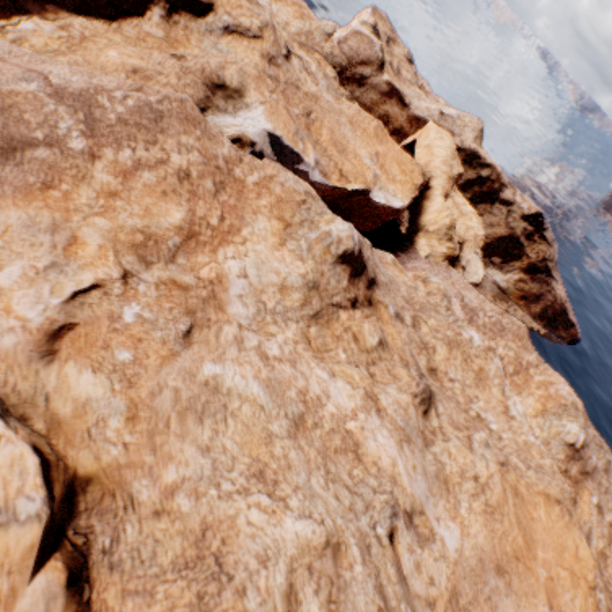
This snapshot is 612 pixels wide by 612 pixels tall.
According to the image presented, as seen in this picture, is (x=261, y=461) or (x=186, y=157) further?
(x=186, y=157)

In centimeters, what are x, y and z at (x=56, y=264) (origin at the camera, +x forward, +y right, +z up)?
(1800, -862, 152)

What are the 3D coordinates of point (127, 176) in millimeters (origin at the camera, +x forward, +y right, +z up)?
(21447, -7473, 5519)

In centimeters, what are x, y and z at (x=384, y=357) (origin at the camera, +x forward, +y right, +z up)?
(2799, 420, -255)

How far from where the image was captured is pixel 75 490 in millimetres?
15188

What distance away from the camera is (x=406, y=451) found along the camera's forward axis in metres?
23.6

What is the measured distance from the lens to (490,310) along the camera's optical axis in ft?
148

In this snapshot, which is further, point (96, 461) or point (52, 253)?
point (52, 253)

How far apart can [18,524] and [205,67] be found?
81.3ft

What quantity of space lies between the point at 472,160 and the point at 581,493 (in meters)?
38.5

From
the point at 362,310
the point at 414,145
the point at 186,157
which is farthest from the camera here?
the point at 414,145

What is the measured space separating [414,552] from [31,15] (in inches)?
1254

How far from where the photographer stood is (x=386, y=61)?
2412 inches

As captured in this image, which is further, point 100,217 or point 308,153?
point 308,153

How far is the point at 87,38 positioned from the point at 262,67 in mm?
12121

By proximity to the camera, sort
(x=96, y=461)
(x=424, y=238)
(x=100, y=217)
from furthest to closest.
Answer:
(x=424, y=238), (x=100, y=217), (x=96, y=461)

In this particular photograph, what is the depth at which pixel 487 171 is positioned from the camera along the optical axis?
2489 inches

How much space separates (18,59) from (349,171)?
2292cm

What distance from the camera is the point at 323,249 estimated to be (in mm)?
26979

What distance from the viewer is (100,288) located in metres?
18.9

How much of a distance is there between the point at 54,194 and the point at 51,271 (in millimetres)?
3082

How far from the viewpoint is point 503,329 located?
146ft

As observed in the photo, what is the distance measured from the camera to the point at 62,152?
19.5m
